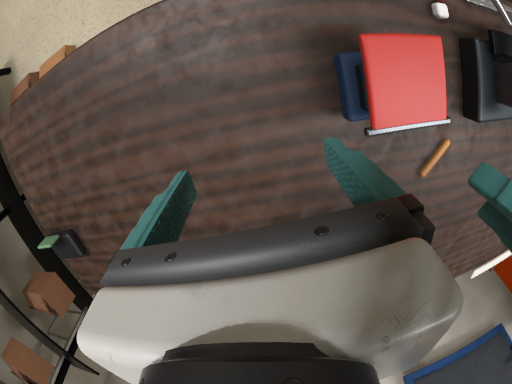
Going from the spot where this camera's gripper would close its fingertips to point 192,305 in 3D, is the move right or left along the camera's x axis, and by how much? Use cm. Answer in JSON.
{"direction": "left", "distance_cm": 1.7}

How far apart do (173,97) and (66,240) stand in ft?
1.65

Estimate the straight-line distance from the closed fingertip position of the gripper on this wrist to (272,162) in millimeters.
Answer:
241

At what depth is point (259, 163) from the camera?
1.386ft

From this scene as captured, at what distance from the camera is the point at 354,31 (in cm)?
30.3

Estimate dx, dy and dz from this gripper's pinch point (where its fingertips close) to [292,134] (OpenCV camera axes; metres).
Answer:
(0.063, -0.081, 0.211)

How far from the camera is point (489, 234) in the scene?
53.2 centimetres

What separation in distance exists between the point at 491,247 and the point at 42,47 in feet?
8.87

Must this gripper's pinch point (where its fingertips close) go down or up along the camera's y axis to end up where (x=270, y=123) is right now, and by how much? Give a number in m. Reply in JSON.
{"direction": "up", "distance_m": 0.097}

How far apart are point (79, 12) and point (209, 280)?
172.5cm

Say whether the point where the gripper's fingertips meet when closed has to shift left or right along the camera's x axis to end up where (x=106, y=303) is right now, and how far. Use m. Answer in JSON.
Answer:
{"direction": "left", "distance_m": 0.048}

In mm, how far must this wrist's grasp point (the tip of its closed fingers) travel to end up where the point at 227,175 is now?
256

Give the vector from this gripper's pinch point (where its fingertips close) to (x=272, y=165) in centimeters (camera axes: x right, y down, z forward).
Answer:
(2.9, -2.9, 24.0)

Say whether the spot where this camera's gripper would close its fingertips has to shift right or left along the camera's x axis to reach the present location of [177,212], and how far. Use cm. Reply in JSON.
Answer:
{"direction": "left", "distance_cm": 5.4}

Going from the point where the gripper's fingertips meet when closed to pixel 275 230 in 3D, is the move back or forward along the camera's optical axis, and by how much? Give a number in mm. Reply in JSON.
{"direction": "back", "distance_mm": 111}

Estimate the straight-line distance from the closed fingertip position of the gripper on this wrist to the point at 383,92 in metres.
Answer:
0.20

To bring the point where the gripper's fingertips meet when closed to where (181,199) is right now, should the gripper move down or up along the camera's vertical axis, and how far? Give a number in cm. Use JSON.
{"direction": "down", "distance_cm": 2.5}

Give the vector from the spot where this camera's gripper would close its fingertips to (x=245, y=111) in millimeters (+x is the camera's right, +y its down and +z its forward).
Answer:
(-19, -116, 192)

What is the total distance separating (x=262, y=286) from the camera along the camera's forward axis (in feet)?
0.18

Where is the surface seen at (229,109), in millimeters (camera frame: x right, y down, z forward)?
(-45, -139, 375)
